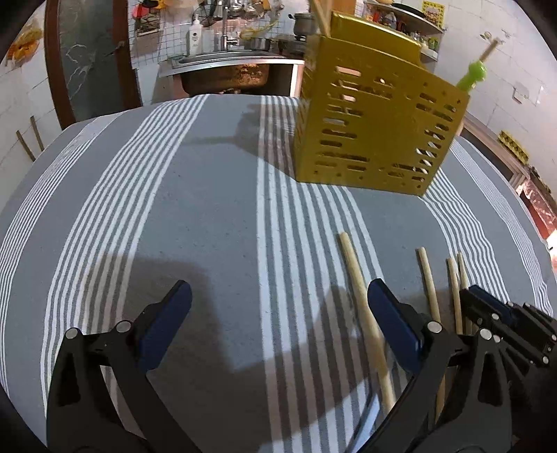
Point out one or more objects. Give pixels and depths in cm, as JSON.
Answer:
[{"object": "desk", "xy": [195, 208], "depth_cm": 16.3}]

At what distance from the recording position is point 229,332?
0.11m

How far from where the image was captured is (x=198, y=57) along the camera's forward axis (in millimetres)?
824

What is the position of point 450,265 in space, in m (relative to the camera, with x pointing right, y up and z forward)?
(0.155, -0.039, 0.144)

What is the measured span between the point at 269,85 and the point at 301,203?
1.13 metres

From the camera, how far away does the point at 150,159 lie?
0.20m

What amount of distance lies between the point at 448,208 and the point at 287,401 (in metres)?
0.25

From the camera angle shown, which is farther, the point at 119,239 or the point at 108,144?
the point at 108,144

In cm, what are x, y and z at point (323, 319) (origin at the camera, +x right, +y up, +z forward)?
(2.7, -5.9, 11.8)

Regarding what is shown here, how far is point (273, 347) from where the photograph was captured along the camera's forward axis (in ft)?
0.35

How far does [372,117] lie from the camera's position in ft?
0.48

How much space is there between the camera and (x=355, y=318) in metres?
0.12

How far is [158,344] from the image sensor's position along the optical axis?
0.220ft

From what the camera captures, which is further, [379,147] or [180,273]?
[379,147]

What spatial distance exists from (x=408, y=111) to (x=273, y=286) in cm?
17.1

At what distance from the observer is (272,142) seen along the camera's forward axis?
0.23m

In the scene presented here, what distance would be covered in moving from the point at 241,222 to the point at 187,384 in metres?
0.12
